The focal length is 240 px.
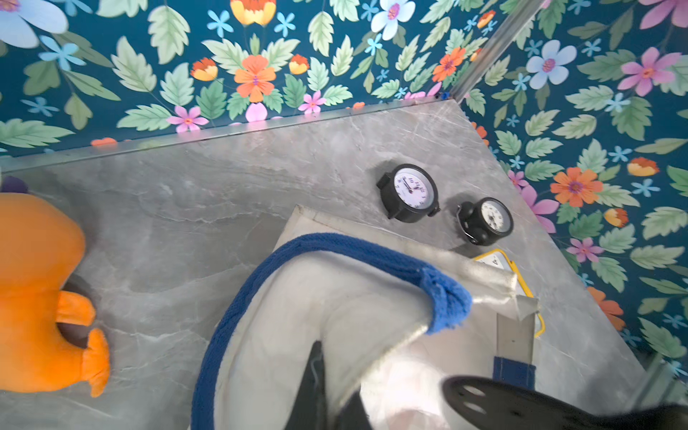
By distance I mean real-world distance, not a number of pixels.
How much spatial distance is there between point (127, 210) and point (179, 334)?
18.8cm

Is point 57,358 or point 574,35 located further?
point 574,35

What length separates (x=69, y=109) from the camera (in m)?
0.34

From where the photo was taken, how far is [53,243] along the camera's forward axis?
26.1cm

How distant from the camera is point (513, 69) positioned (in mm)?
584

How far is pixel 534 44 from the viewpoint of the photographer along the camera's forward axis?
0.54 m

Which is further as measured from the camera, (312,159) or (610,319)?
(610,319)

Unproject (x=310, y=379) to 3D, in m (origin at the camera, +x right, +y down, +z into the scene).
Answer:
(-0.007, 0.045, 0.072)

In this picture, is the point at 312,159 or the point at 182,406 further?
the point at 312,159

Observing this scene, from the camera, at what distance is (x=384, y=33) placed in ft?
1.48

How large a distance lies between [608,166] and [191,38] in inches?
31.18

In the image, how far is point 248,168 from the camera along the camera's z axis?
42.9 cm

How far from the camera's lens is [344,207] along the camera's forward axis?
17.74 inches

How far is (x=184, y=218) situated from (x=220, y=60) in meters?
0.23

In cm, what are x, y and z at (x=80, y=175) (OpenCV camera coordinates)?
(-37.4, -5.8, 35.4)

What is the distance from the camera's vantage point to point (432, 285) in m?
0.10

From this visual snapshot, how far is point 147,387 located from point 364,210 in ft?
1.27
